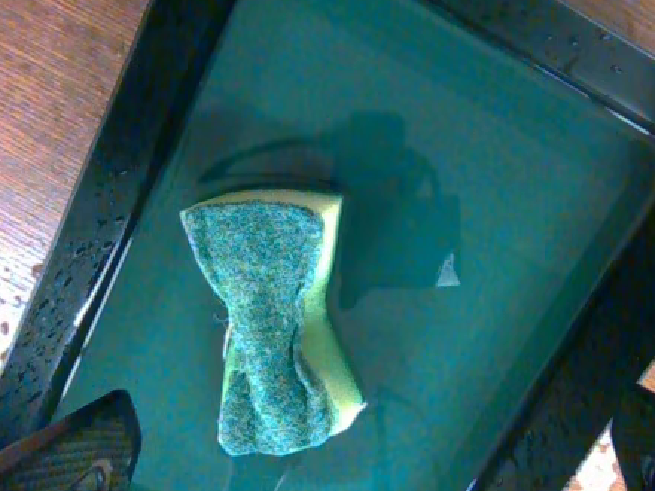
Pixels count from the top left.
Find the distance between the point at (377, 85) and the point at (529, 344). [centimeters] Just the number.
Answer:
12.0
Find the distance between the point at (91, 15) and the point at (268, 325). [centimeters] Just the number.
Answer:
12.9
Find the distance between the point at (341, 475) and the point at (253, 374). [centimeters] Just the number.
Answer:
7.6
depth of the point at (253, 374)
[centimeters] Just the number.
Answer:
17.1
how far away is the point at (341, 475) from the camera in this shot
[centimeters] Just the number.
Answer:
21.2
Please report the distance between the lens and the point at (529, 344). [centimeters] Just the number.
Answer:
19.2
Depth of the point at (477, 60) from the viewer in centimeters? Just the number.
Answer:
17.1
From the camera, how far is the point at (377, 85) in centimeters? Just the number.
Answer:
17.6
